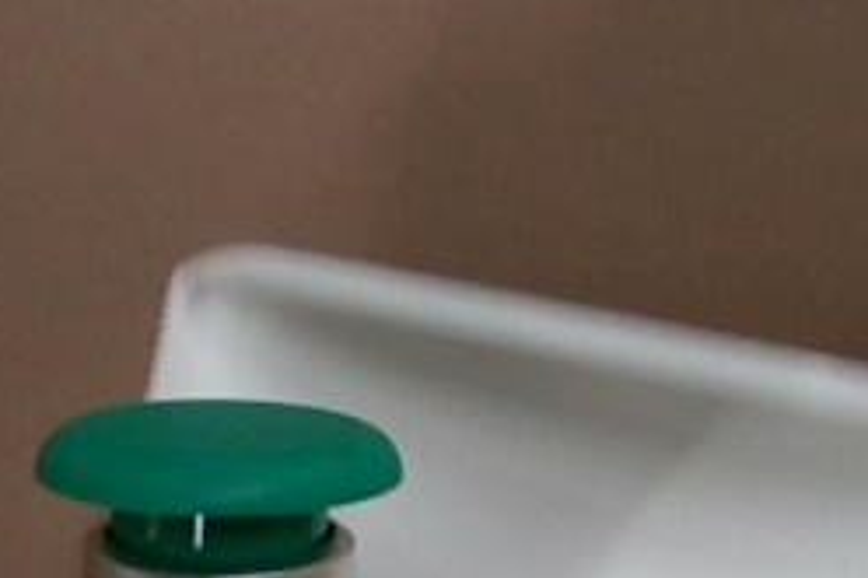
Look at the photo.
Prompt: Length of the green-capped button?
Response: roughly 3.4cm

